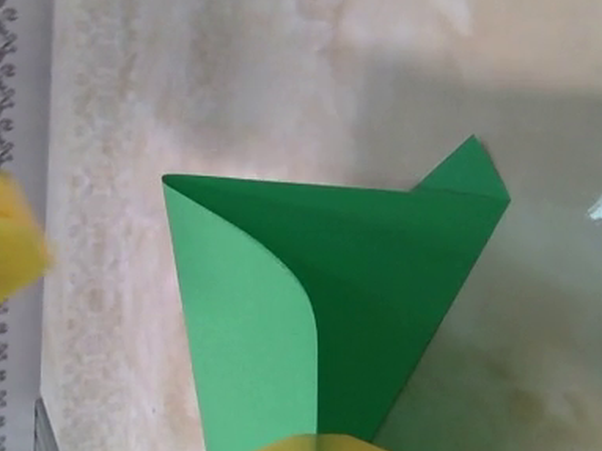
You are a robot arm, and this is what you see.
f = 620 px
Along the camera's viewing axis, the point at column 538, row 313 is 116 millimetres out.
From the camera's viewpoint, the farther of the point at column 27, row 113 and the point at column 283, row 225 is the point at column 27, row 113.
Going straight from the point at column 558, row 32 to the point at column 27, row 113 covers 678 millimetres.
From the lens, the point at column 502, row 69 is about 125 millimetres away.
